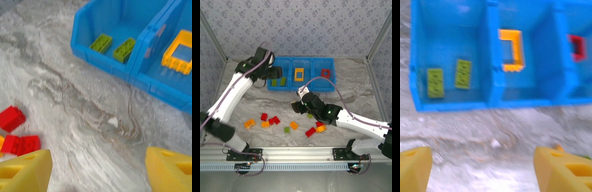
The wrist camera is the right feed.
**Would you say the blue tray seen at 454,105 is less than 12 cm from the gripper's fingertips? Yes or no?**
No.

